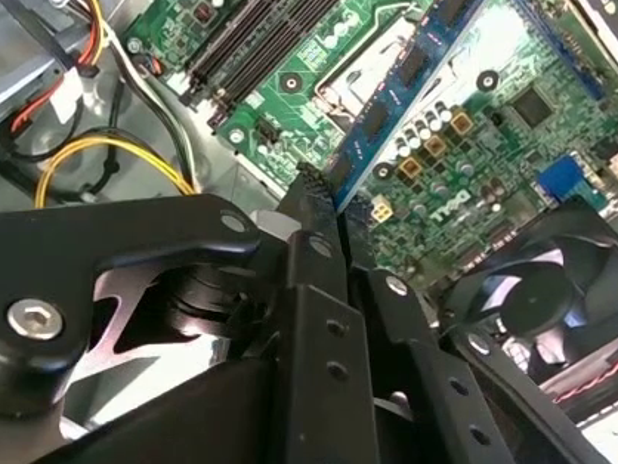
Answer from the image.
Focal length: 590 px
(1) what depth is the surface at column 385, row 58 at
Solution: ~310 millimeters
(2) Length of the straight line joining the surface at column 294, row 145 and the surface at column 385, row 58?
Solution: ~68 millimeters
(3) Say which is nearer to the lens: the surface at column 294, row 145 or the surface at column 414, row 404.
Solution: the surface at column 414, row 404
